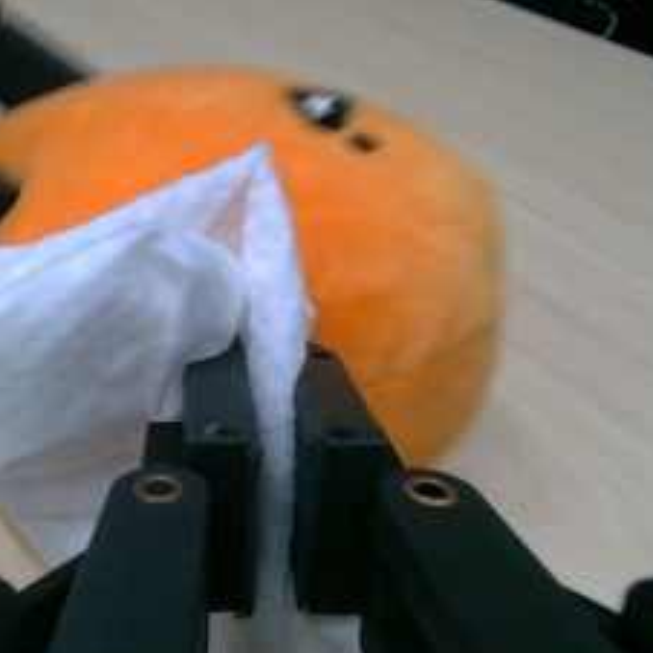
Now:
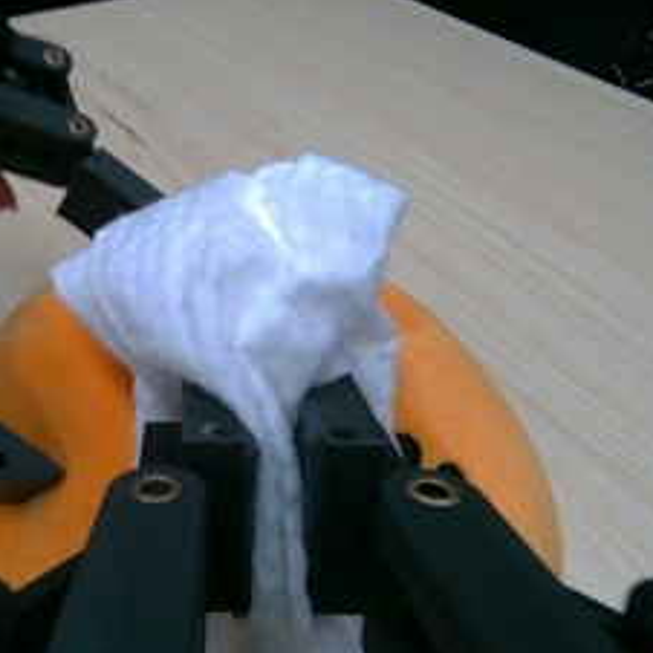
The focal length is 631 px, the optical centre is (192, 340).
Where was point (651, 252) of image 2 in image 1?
[608, 179]
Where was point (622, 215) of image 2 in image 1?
[577, 144]
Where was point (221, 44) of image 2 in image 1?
out of view
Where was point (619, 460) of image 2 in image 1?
[592, 380]
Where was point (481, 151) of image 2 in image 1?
[432, 88]
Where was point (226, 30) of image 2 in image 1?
out of view
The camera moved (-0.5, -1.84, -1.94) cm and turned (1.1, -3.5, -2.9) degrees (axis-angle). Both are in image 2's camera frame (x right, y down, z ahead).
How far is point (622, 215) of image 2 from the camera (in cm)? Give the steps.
In image 1: (577, 144)
Lens distortion: small
Without the rotation = (577, 144) rotated by (-1.1, 3.5, 2.9) degrees = (639, 171)
Disparity in y = 171 − 215 = -44 px
Pixels from centre = 171 − 340 = -169 px
Depth = (focal length × move down − pixels from centre × move ahead) / disparity = (631 × (-1.84) − (-169) × (-1.94)) / (-44) = (-1161.04 − 327.86) / (-44) = -1488.9 / (-44) = 33.8 cm
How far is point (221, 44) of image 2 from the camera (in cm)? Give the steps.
In image 1: out of view, so can't triangulate
Depth by eye ≈ 46.2 cm
